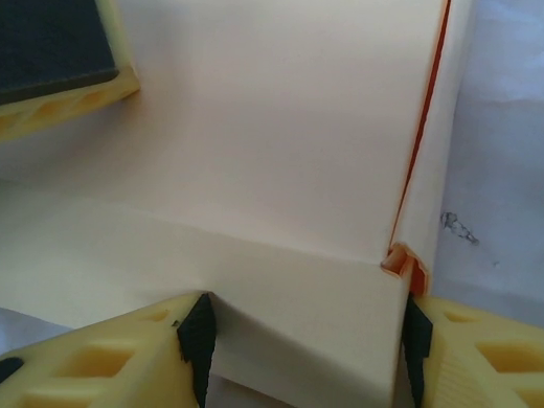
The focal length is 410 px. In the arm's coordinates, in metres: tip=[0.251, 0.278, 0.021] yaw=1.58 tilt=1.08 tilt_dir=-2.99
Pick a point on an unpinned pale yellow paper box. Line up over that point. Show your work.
Unpinned pale yellow paper box: pixel (272, 166)
Where the gripper would land: (309, 316)
Error right in the picture ≈ -0.003 m
Error up in the picture ≈ 0.027 m
Picture right, in the arm's axes = (cos(yaw), sin(yaw)) = (cos(1.58), sin(1.58)) = (-0.009, 1.000)
Picture up, in the arm's axes = (-sin(yaw), cos(yaw)) = (-1.000, -0.009)
Move = error right · picture right + error up · picture up = -0.003 · (-0.009, 1.000) + 0.027 · (-1.000, -0.009) = (-0.027, -0.003) m
New position = tip + move = (0.251, 0.278) + (-0.027, -0.003) = (0.224, 0.275) m
Length of the move = √((-0.027)² + (-0.003)²) = 0.027 m
Lined up already (within 0.02 m)? 0.027 ≥ 0.02, so no
